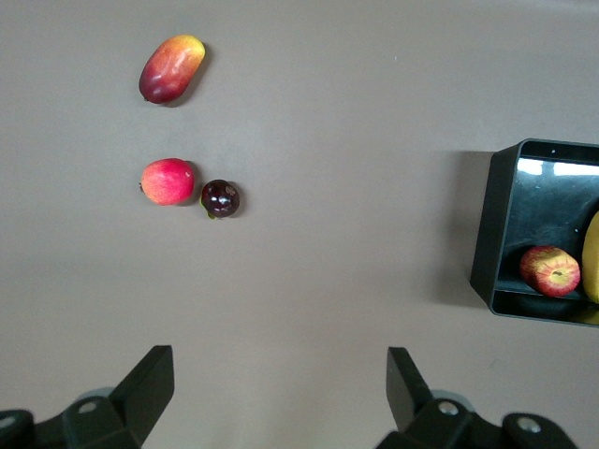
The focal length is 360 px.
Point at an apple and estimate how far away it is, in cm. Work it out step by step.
Location: (549, 270)
Edge pixels: (536, 290), (563, 251)
Size in pixels = √((563 − 536)² + (290 − 251)²) = 47 px
Actual size ≈ 6.8 cm
Depth = focal length × actual size / size in pixels = 360 × 6.8 / 47 = 52.1 cm
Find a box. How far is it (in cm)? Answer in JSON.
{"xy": [541, 195], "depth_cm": 56.7}
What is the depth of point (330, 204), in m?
0.598
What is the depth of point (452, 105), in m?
0.560
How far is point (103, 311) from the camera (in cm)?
66.1
